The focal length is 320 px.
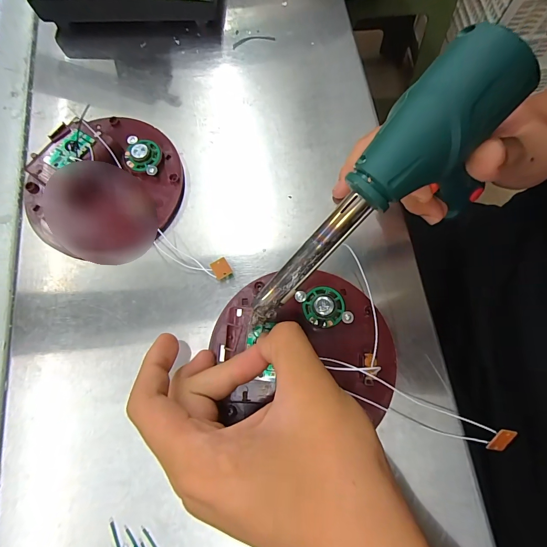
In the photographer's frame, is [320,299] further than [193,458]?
Yes

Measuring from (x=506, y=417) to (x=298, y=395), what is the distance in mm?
202

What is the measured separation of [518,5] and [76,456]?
1.11 m

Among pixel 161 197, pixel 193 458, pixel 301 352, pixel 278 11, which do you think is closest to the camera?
pixel 193 458

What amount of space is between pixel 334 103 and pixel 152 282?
0.696ft

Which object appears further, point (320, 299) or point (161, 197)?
point (161, 197)

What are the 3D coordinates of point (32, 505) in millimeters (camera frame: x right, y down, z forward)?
(-149, 144, 201)

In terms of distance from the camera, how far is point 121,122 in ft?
0.90

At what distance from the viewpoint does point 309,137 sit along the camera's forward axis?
27.0 centimetres

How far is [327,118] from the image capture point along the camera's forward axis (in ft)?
0.90

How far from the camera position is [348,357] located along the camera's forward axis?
8.47 inches

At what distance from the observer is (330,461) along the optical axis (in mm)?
131

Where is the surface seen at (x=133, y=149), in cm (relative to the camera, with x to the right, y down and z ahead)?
(-10.9, -9.6, 25.2)

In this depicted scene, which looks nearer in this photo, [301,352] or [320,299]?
[301,352]

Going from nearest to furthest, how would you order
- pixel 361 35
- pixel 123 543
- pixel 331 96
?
1. pixel 123 543
2. pixel 331 96
3. pixel 361 35

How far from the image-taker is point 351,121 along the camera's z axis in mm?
270

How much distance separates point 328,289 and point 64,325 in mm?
190

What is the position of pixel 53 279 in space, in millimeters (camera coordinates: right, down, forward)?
(-163, 4, 240)

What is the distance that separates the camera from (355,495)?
125 millimetres

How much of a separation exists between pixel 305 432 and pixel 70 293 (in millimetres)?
199

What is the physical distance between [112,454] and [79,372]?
0.191 feet

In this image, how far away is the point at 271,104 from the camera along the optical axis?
280 mm

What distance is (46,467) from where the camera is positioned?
0.679ft
